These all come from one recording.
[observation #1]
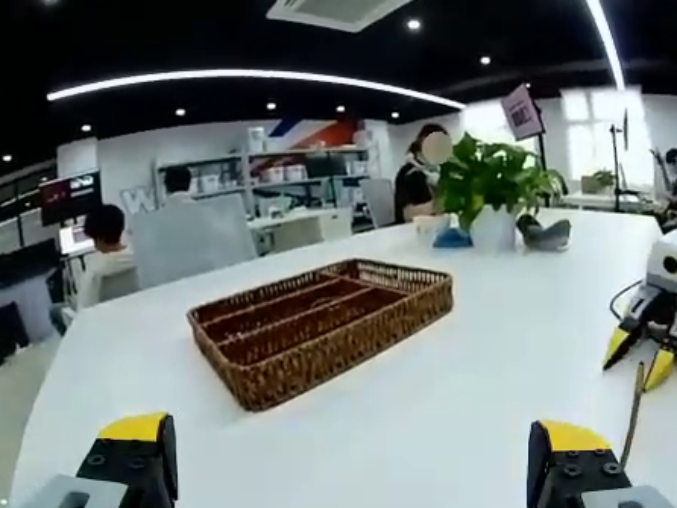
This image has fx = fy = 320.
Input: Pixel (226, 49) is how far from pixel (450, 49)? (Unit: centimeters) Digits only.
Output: 276.3
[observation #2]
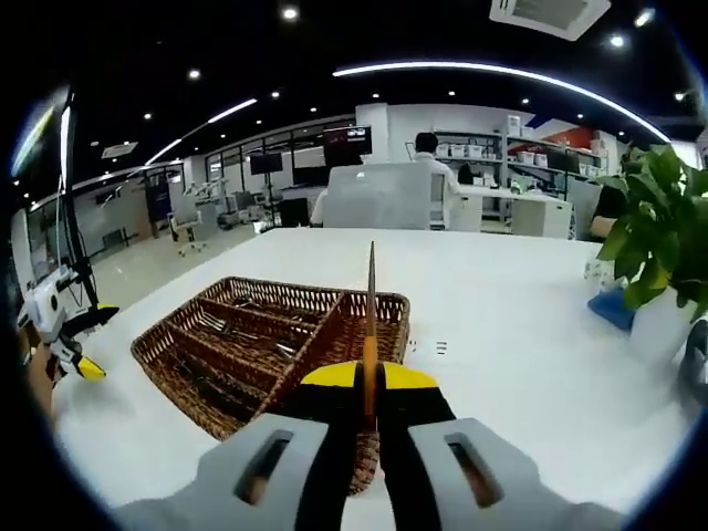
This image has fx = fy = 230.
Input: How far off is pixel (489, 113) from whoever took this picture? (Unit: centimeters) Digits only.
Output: 385.8
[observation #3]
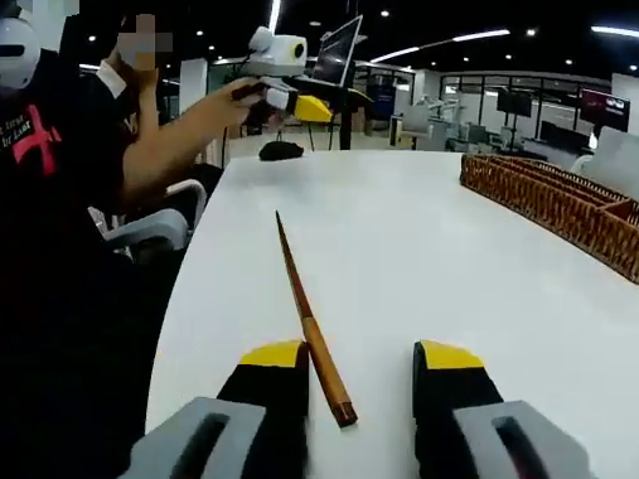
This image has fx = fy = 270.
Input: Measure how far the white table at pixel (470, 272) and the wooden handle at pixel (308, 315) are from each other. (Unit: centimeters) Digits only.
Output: 12.6
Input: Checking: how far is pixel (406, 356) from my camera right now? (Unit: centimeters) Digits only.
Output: 12.2
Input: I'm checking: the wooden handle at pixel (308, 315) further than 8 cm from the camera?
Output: Yes.
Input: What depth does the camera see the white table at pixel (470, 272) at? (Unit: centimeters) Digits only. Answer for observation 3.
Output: 17.9
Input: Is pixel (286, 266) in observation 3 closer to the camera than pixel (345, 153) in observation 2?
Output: Yes.
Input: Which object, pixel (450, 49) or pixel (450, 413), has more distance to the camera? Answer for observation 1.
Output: pixel (450, 49)
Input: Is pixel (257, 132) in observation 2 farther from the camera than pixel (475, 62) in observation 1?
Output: Yes.
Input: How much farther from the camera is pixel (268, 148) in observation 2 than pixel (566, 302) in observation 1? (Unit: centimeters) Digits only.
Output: 457.4
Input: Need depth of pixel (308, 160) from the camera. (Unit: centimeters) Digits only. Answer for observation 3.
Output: 54.4
